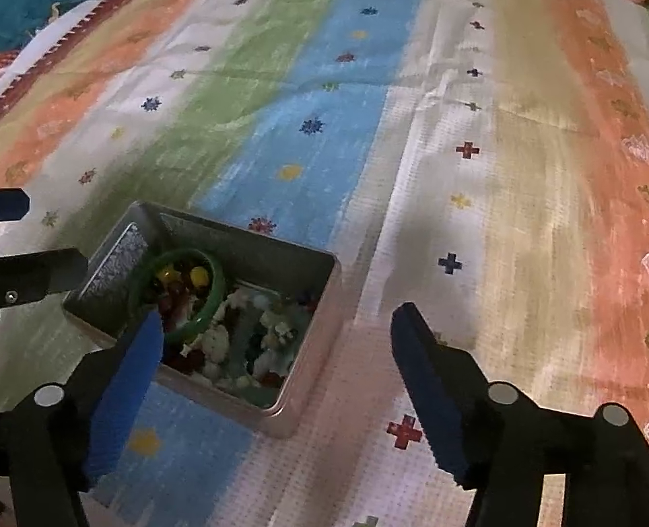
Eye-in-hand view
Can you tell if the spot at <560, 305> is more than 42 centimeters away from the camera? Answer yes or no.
no
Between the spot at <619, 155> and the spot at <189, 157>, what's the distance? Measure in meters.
0.405 meters
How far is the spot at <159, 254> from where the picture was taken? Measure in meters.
0.278 meters
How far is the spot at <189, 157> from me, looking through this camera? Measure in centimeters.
35.0 centimeters
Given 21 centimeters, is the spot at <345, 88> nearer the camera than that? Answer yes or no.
no
